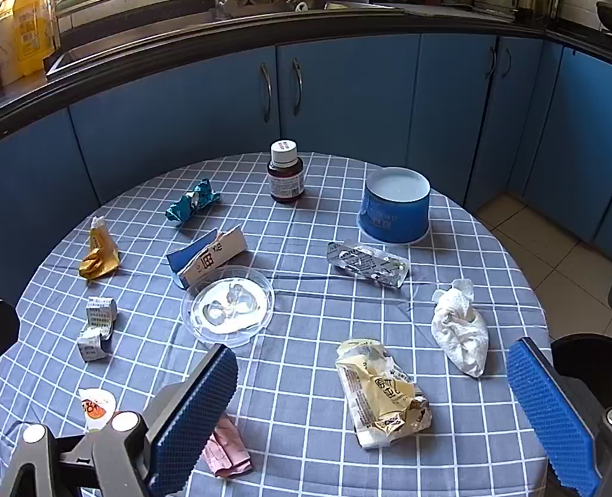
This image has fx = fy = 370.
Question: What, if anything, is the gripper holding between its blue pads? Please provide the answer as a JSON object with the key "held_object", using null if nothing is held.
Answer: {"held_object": null}

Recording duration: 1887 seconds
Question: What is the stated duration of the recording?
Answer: The stated duration of the recording is 1887 seconds.

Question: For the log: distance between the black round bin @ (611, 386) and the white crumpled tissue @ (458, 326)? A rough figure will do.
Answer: Roughly 31 centimeters in a straight line.

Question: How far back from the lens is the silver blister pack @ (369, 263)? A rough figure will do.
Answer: The camera is 33 centimeters from the silver blister pack @ (369, 263).

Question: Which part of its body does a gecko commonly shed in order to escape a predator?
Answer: Its tail

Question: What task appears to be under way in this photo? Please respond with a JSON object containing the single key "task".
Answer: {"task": "picking up discarded wrappers and other small items from a table"}

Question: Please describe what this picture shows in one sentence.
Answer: A gripper with blue textured pads is positioned over a round table covered with a checked cloth, on which crumpled wrappers, a clear dish, a bottle and other small items are scattered in front of blue kitchen cabinets.

